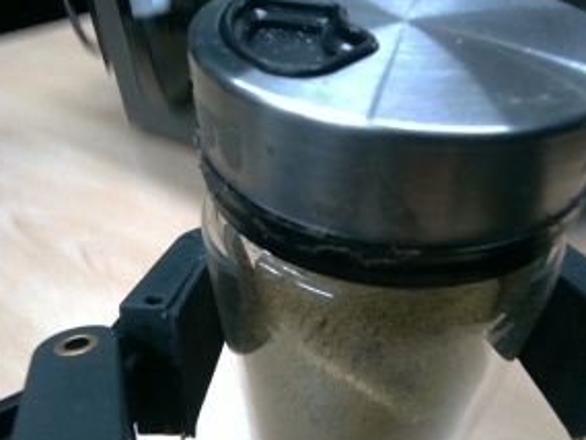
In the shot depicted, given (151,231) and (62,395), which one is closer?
(62,395)

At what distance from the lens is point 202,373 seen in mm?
81

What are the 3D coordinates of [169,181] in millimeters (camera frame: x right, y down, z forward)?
(-76, -24, 283)

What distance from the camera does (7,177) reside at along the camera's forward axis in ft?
0.960

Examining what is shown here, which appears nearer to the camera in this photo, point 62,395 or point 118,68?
point 62,395

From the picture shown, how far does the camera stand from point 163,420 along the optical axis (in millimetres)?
75

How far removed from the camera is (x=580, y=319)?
0.232ft

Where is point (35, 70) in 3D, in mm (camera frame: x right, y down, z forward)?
(-244, -142, 443)

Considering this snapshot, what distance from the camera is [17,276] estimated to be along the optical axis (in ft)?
0.730

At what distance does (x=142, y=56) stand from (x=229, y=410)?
0.630 feet

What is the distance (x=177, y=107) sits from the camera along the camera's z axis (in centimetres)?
27.3

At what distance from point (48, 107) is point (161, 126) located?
0.422 ft

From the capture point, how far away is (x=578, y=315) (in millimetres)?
71

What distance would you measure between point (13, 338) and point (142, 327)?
156 mm

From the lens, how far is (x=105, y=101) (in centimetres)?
38.2

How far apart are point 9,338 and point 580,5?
258 mm

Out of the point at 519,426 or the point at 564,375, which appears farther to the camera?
the point at 519,426
